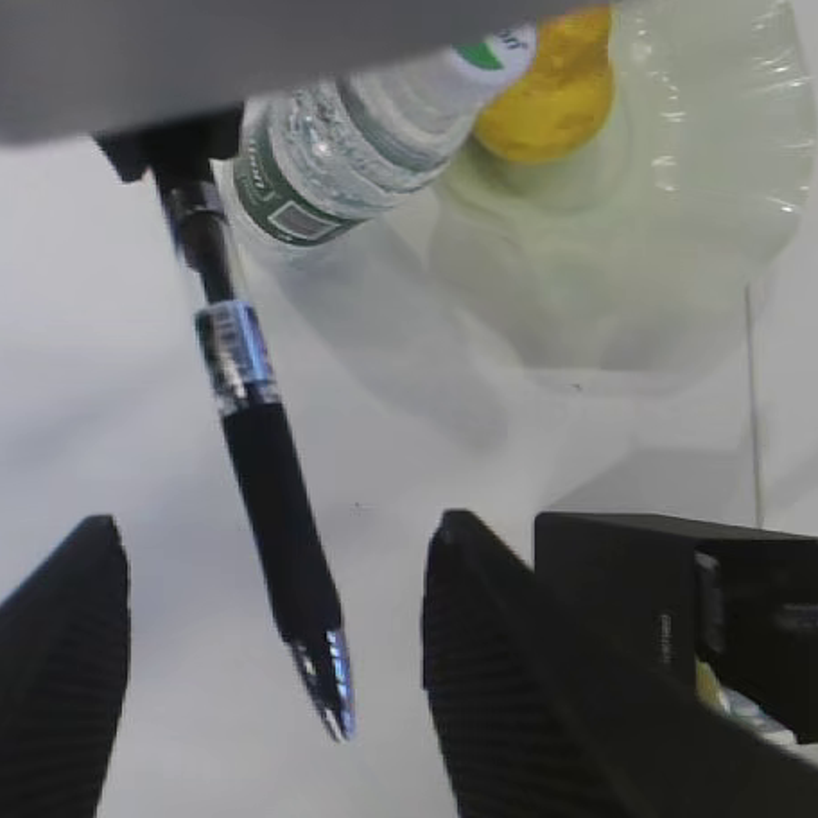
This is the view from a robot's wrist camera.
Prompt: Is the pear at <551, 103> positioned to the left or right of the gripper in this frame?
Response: right

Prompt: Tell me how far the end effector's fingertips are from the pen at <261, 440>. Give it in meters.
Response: about 0.044 m

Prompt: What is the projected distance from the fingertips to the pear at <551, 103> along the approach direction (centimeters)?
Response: about 28.8 cm

